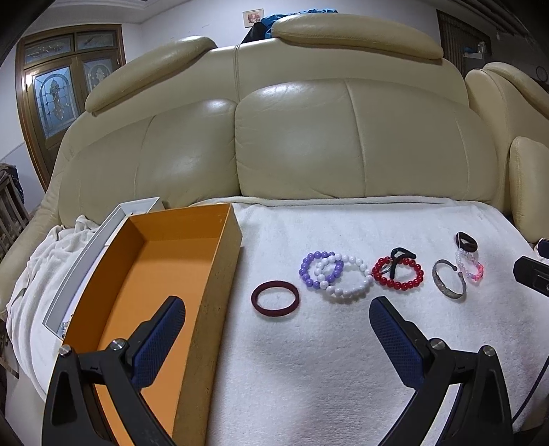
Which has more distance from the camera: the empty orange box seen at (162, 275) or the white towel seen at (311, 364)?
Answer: The empty orange box.
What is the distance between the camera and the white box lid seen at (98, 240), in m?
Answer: 0.35m.
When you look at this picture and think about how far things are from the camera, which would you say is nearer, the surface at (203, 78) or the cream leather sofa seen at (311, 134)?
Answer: The cream leather sofa seen at (311, 134).
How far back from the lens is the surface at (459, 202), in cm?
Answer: 35cm.
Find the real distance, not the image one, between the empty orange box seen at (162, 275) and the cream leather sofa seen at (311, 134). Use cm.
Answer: 35cm.
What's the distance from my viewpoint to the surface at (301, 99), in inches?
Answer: 15in.
